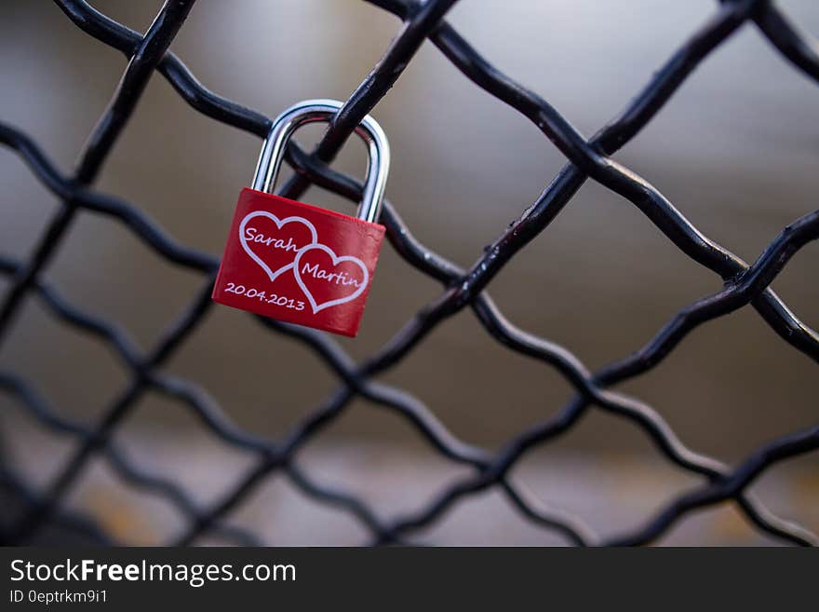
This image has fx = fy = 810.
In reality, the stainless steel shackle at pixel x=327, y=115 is 3.5 centimeters wide.
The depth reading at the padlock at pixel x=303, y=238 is 21.7 centimeters.
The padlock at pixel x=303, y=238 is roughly 4.0 centimeters across.
